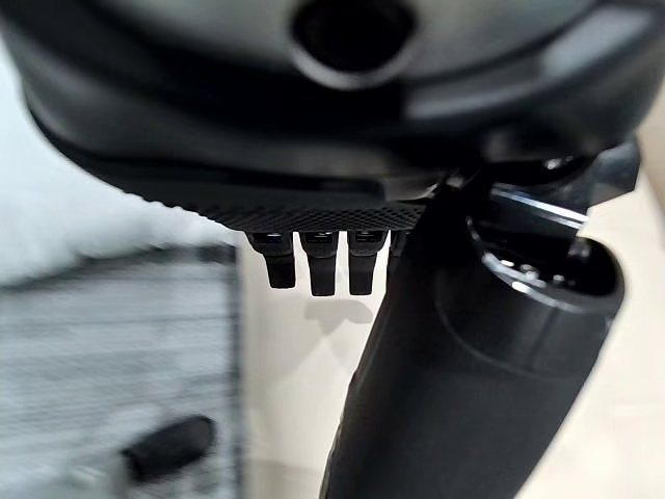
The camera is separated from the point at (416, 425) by 68 mm.
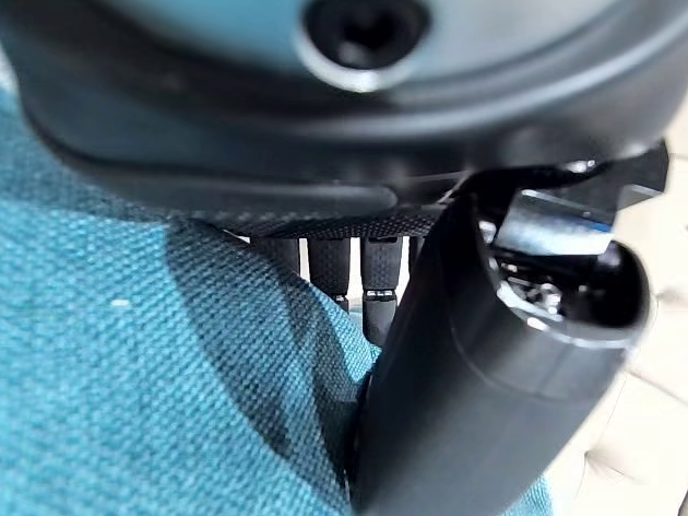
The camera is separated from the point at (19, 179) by 66 mm.
